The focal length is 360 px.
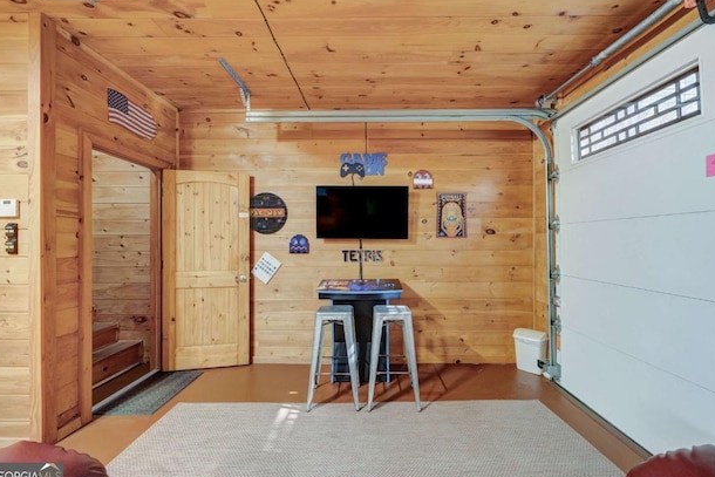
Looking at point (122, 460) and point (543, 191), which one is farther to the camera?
point (543, 191)

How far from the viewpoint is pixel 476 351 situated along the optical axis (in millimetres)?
3914

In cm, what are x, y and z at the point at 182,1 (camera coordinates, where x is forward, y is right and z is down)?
(214, -104, -140)

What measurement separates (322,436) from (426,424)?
75cm

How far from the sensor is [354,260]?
394cm

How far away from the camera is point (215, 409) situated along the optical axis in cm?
290

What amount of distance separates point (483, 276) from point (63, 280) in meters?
3.68

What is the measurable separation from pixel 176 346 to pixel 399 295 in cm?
238

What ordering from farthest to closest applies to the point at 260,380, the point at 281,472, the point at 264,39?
the point at 260,380, the point at 264,39, the point at 281,472

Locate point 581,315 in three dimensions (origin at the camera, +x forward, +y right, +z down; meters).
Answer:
(2.96, 1.87, 0.64)

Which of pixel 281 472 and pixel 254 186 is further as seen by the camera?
pixel 254 186

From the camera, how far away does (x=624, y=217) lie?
243cm

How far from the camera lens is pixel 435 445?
236 cm

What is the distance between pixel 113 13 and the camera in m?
2.27

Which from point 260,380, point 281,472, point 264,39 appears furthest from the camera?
point 260,380

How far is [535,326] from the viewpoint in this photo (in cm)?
383

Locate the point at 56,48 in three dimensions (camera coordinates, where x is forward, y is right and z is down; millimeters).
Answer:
(2429, -2006, -1268)

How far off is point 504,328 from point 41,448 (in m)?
3.82

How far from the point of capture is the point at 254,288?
3.95 meters

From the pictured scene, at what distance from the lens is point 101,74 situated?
2852mm

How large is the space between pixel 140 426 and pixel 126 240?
222 cm

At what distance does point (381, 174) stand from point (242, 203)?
5.03 ft

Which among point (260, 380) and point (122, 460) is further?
point (260, 380)
